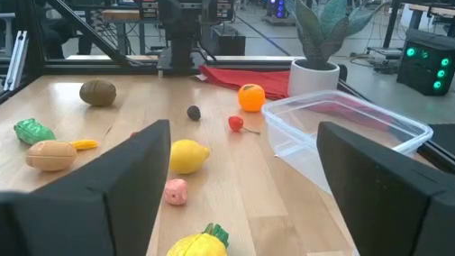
Counting pixel rows from the top of the image, which of the yellow toy pineapple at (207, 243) or the red berry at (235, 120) has the higher row index?
(A) the red berry (B) the yellow toy pineapple
Answer: (B) the yellow toy pineapple
If the gripper moved a little to the left in this view, would it get closer to the orange pumpkin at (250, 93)?
(A) yes (B) no
Answer: (B) no
Would it be incorrect to say the orange pumpkin sits farther from the lens than the yellow toy pineapple?
(A) no (B) yes
Answer: (A) no
In a Cartesian frame with y pointing up over the image, would subtracting the y of the yellow toy pineapple from the y of the orange pumpkin give a negative or positive number?
(A) positive (B) negative
Answer: (A) positive
In a depth map coloured red for near and blue for far, would the yellow toy pineapple be bluer than the orange pumpkin?
(A) yes (B) no
Answer: (B) no
